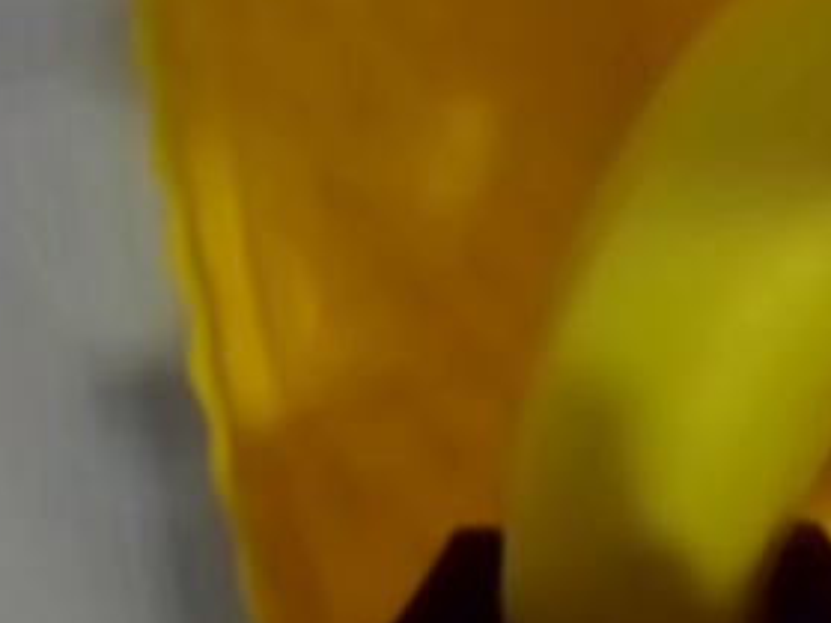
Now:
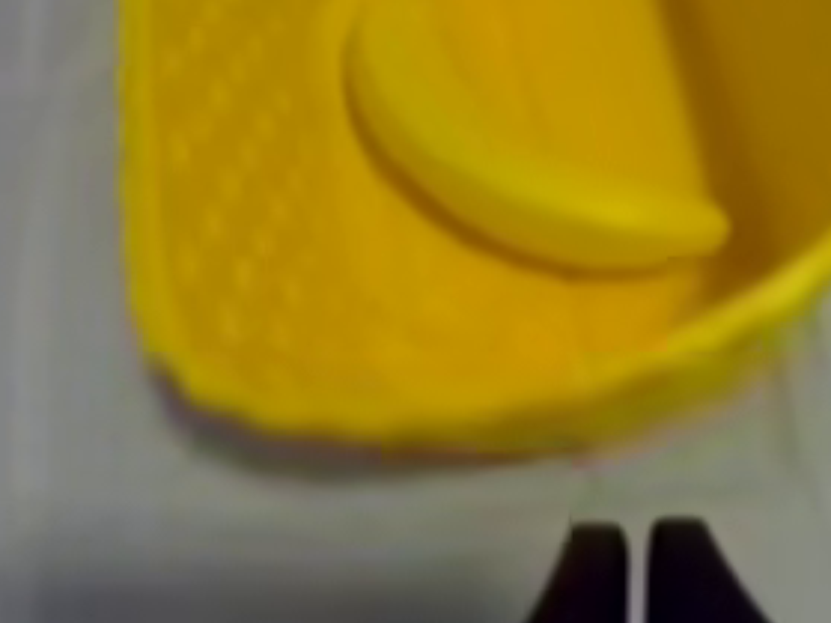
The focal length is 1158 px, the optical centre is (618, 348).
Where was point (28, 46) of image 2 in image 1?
out of view
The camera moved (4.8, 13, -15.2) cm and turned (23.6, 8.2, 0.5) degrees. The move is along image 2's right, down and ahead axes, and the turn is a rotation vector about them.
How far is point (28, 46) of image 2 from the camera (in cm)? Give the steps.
In image 1: out of view, so can't triangulate
Depth by eye ≈ 42.7 cm
